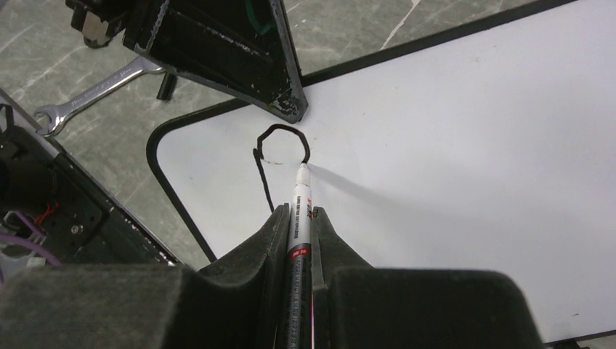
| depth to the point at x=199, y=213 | 22.1 centimeters. |
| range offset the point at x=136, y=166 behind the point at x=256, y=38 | 26.4 centimeters. |
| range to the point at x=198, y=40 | 13.4 centimeters. |
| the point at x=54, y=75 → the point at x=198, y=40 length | 44.8 centimeters. |
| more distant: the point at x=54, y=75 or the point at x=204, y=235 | The point at x=54, y=75. |
